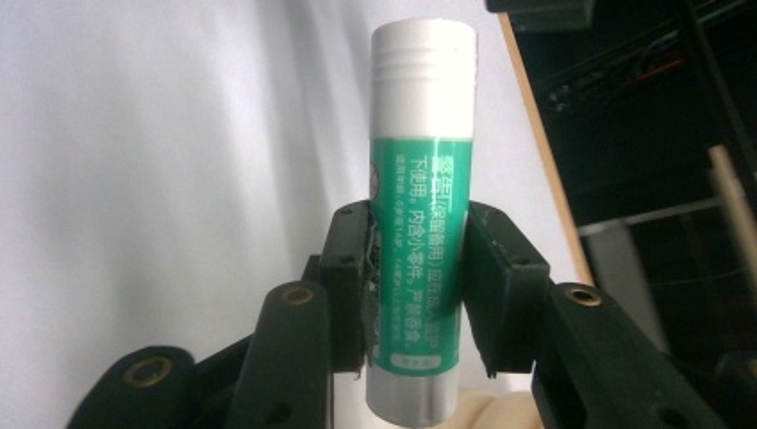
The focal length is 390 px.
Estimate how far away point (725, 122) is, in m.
0.889
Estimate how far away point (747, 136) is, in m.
0.867
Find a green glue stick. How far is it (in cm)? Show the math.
Location: (424, 49)
Edge pixels: (377, 222), (462, 223)
Span in the image = √((462 - 377)² + (223 - 222)²) = 85 px
True span ≈ 2.0 cm
Depth = focal length × true span / span in the image = 390 × 2.0 / 85 = 9.2 cm
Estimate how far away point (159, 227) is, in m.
0.148
